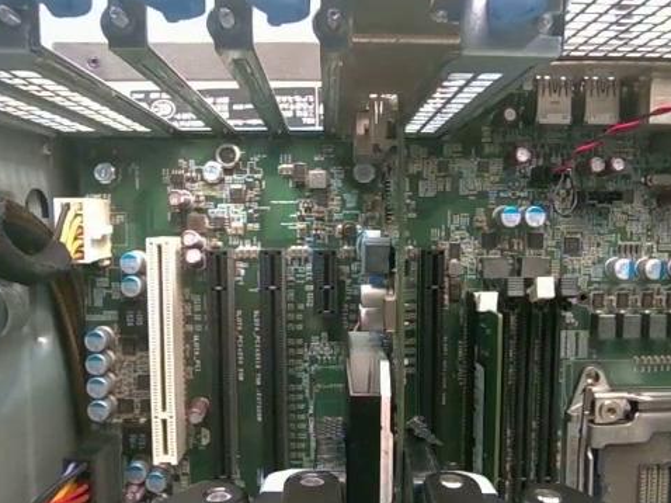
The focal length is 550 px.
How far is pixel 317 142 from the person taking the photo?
0.22 metres

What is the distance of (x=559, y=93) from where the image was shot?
0.658 ft

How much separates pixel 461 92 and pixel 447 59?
0.03 m

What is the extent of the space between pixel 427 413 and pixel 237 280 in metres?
0.09

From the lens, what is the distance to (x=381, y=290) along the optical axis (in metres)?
0.16

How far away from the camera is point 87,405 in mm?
214

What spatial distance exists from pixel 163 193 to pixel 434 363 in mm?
125

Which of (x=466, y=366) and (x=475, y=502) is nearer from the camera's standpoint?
(x=475, y=502)

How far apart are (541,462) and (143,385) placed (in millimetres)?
163

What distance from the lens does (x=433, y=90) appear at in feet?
0.45

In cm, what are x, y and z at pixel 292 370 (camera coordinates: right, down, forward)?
(-1.7, 4.7, 22.0)

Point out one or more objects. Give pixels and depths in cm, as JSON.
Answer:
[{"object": "motherboard", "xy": [305, 299], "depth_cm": 21.9}, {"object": "gpu", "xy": [369, 454], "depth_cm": 12.5}]

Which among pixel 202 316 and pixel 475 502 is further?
pixel 202 316

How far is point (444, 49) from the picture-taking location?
0.350ft

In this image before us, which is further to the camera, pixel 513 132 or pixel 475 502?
pixel 513 132

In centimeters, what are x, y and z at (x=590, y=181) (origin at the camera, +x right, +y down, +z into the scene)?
(10.0, -2.7, 21.5)

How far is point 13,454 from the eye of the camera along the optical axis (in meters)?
0.18

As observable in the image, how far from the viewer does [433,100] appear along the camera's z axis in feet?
0.49
